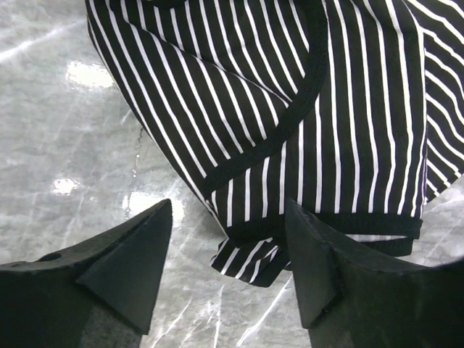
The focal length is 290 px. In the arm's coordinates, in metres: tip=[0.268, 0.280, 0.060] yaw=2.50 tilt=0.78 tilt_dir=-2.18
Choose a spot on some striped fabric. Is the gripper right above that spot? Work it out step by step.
Striped fabric: at (322, 104)
Where the gripper would land: (227, 207)
Error right in the image ≈ 0.053 m
Error up in the image ≈ 0.056 m
Image right, in the arm's axes = (cos(yaw), sin(yaw)) = (cos(2.50), sin(2.50)) = (-0.801, 0.598)
Image up, in the arm's axes = (-sin(yaw), cos(yaw)) = (-0.598, -0.801)
Move = error right × image right + error up × image up = 0.053 × (-0.801, 0.598) + 0.056 × (-0.598, -0.801) = (-0.076, -0.013) m
New position = tip + move = (0.268, 0.280) + (-0.076, -0.013) = (0.192, 0.267) m
Length of the move = √((-0.076)² + (-0.013)²) = 0.077 m
Lined up (within 0.02 m)? 0.077 ≥ 0.02, so no
